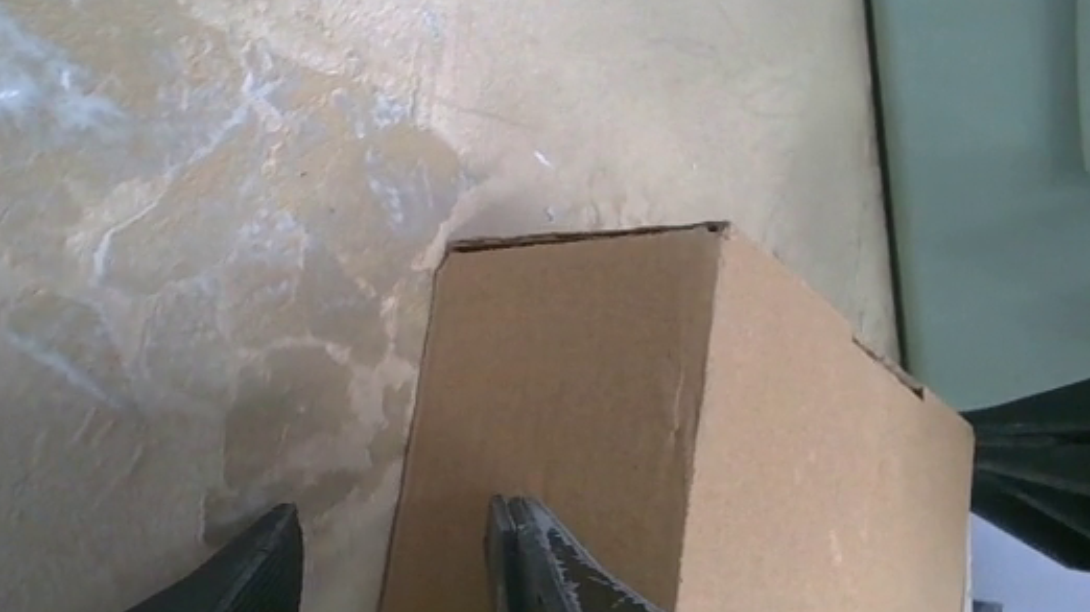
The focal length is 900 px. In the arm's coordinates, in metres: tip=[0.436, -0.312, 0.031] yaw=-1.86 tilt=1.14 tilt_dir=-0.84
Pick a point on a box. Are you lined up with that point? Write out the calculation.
Box: pixel (654, 389)
Going straight down, the gripper lands at: (331, 503)
Error right in the image ≈ 0.023 m
Error up in the image ≈ 0.020 m
Image right, in the arm's axes = (cos(yaw), sin(yaw)) = (cos(-1.86), sin(-1.86)) = (-0.285, -0.958)
Image up, in the arm's axes = (-sin(yaw), cos(yaw)) = (0.958, -0.285)
Move = error right × image right + error up × image up = 0.023 × (-0.285, -0.958) + 0.020 × (0.958, -0.285) = (0.013, -0.028) m
New position = tip + move = (0.436, -0.312) + (0.013, -0.028) = (0.449, -0.340) m
Length of the move = √(0.013² + (-0.028)²) = 0.031 m
Lined up (within 0.02 m)? 0.031 ≥ 0.02, so no
